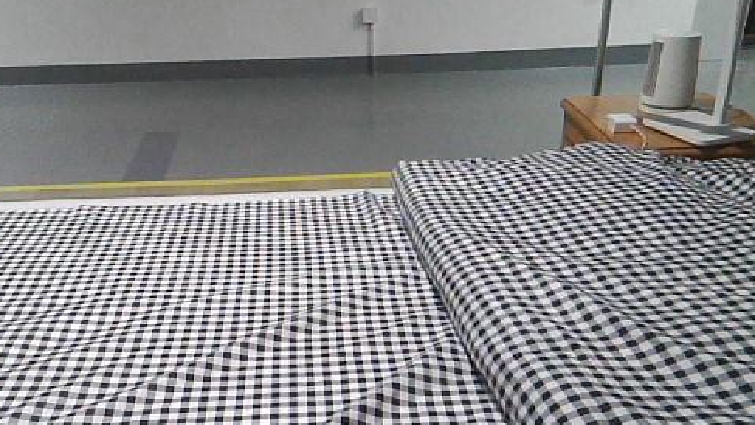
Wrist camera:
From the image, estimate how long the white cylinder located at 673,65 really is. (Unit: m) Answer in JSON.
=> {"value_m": 0.18}
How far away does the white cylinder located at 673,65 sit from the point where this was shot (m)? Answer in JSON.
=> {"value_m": 1.90}
